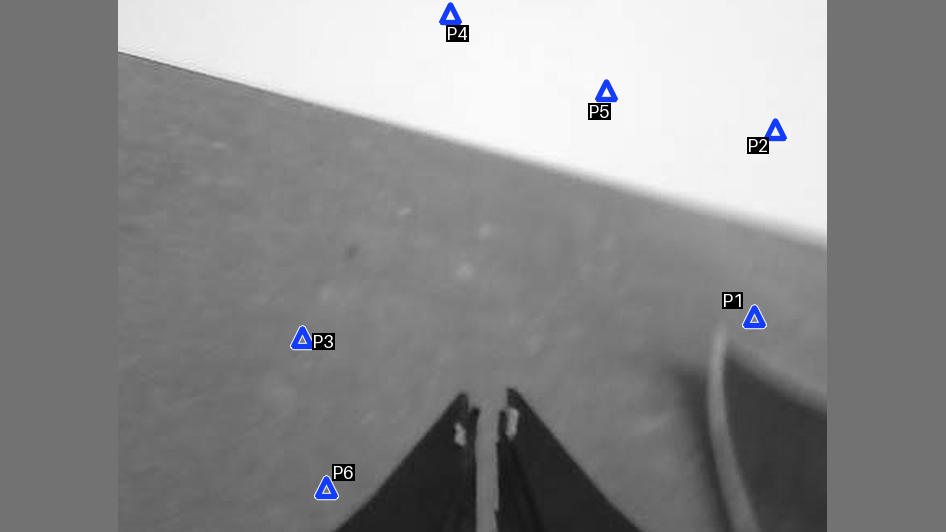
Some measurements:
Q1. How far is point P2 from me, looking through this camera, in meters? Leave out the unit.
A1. 0.720

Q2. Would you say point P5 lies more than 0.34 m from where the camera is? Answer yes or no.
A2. yes

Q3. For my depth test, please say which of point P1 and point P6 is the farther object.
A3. point P1

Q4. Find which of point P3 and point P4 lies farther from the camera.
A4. point P4

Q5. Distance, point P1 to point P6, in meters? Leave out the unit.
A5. 0.387

